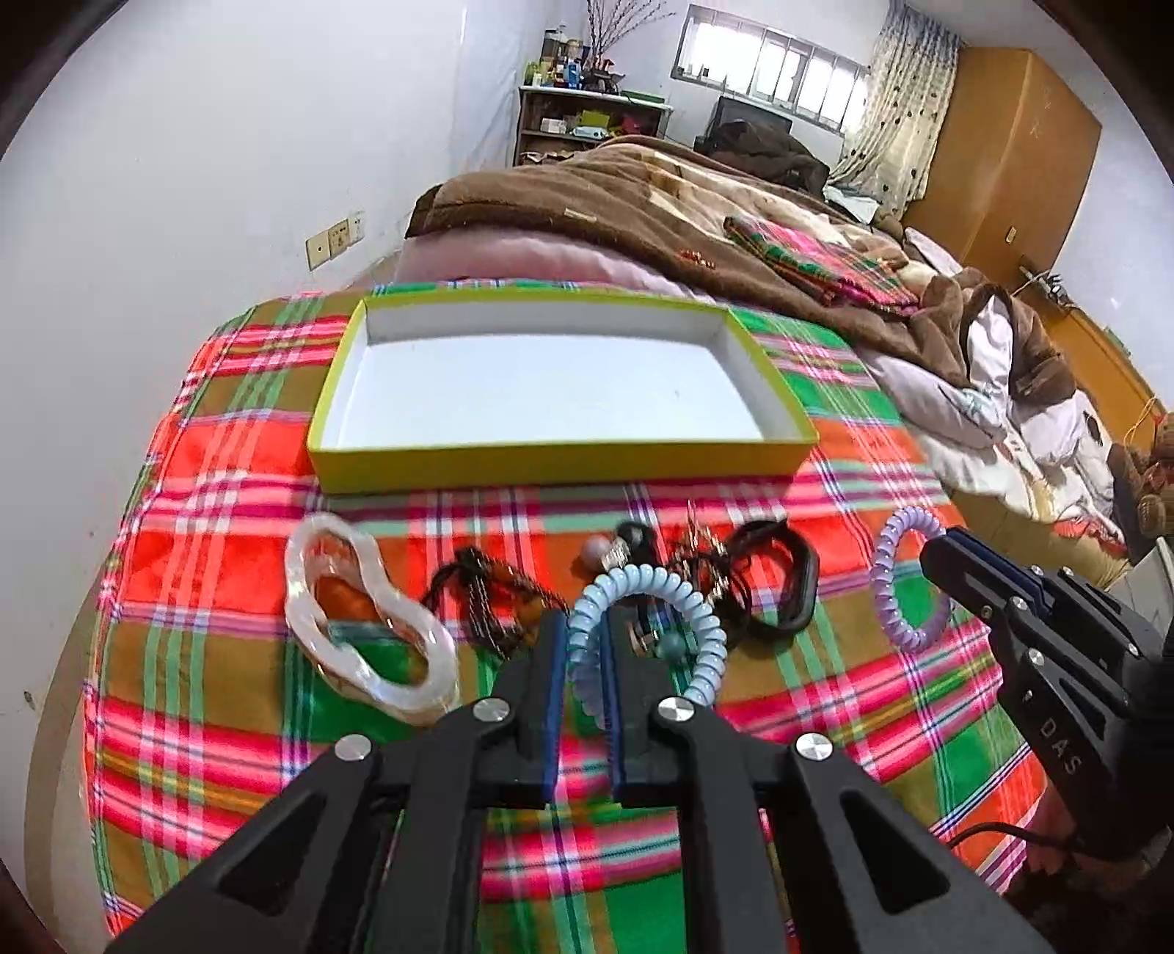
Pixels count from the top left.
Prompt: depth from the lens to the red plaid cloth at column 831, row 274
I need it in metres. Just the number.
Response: 0.558

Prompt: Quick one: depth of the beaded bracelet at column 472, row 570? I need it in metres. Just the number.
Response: 0.185

